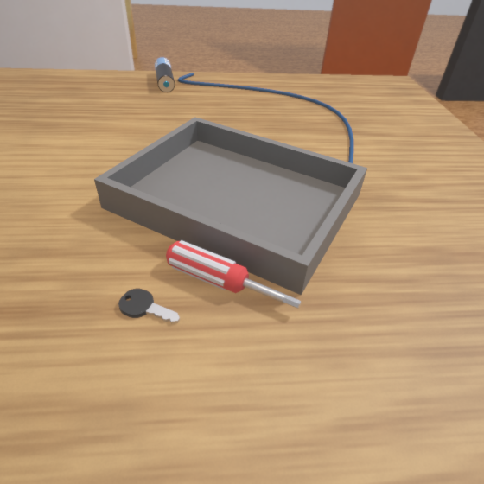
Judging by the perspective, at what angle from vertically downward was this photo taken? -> 48 degrees.
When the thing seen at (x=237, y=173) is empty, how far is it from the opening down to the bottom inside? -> 2.0 centimeters.
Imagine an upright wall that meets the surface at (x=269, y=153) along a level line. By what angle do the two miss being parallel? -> 0 degrees.
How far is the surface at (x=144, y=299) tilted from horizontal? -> 0 degrees.
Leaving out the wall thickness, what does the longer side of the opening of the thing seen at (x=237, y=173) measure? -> 15.5 centimeters.
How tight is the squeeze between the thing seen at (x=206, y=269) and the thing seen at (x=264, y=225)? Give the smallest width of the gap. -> 0.7 centimeters.
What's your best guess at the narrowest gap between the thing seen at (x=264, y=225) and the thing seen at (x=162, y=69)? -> 13.2 centimeters.
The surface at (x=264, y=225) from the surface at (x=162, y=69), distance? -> 30.4 centimeters.
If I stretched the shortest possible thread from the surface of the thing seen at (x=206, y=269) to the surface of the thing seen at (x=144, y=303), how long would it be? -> 2.2 centimeters.
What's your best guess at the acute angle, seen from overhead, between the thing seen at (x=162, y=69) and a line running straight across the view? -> 77 degrees.
